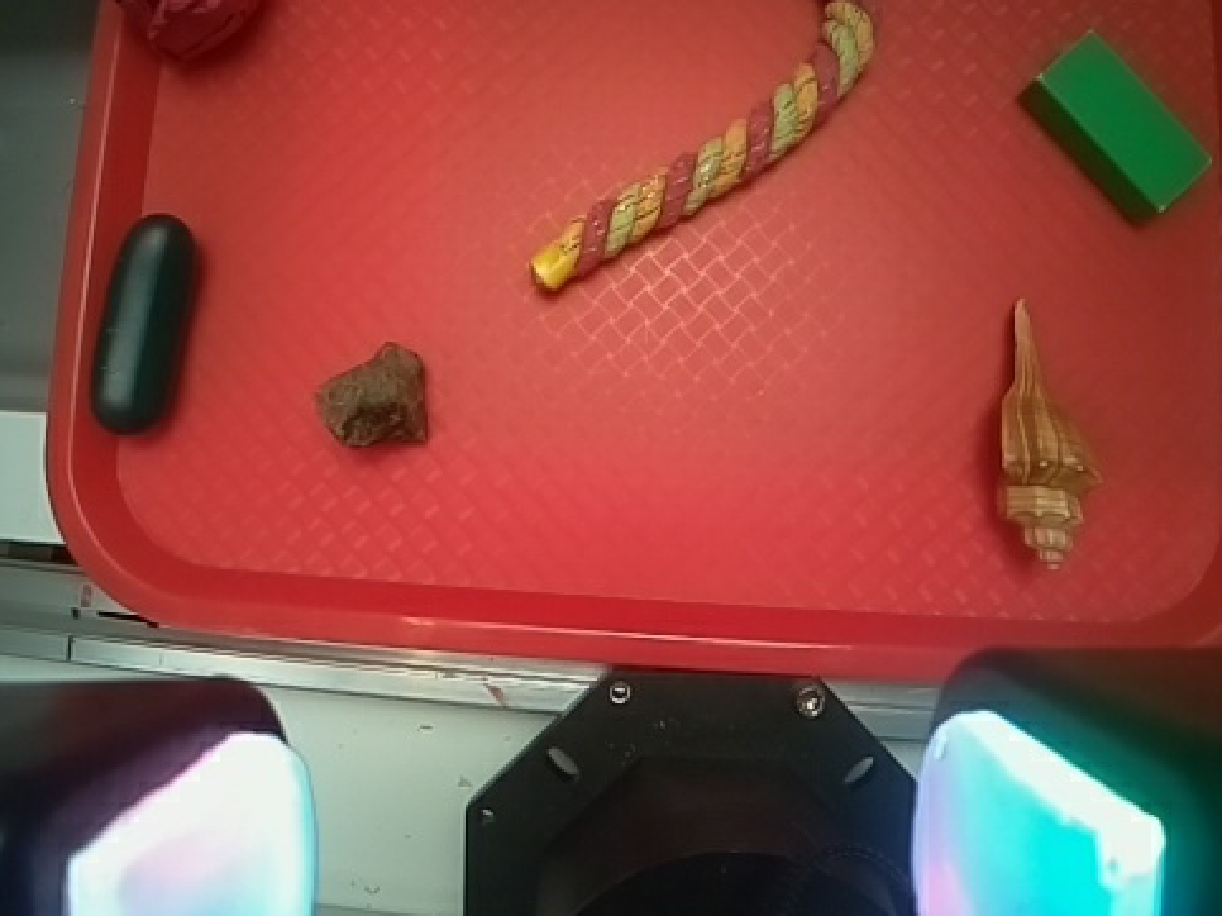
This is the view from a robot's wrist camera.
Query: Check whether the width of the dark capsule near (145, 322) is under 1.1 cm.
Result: No.
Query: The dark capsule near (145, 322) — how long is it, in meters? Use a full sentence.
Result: From one end to the other, the dark capsule near (145, 322) is roughly 0.071 m.
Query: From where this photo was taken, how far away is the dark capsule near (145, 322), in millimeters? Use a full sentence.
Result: The camera is separated from the dark capsule near (145, 322) by 263 mm.
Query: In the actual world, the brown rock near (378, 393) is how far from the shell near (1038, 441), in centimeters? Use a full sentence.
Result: The distance of the brown rock near (378, 393) from the shell near (1038, 441) is about 20.4 cm.
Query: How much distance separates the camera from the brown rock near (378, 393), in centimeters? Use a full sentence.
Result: The z-distance from the camera to the brown rock near (378, 393) is 25.2 cm.
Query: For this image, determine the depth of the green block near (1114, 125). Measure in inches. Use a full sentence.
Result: The camera sees the green block near (1114, 125) at a depth of 10.5 in.
